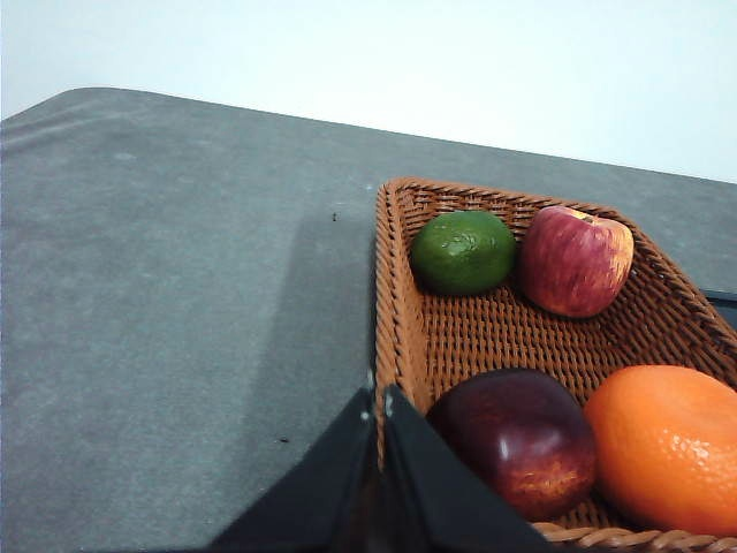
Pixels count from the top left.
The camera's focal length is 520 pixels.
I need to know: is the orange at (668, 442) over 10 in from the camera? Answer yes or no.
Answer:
no
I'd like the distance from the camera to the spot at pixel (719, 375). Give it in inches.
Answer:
About 10.8 in from the camera.
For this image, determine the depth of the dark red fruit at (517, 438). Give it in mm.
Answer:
That's 192 mm.
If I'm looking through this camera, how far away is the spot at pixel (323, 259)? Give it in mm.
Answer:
406 mm, roughly.
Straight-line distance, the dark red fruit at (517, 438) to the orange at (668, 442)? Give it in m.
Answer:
~0.064 m
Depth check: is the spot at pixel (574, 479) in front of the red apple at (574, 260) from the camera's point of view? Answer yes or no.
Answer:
yes
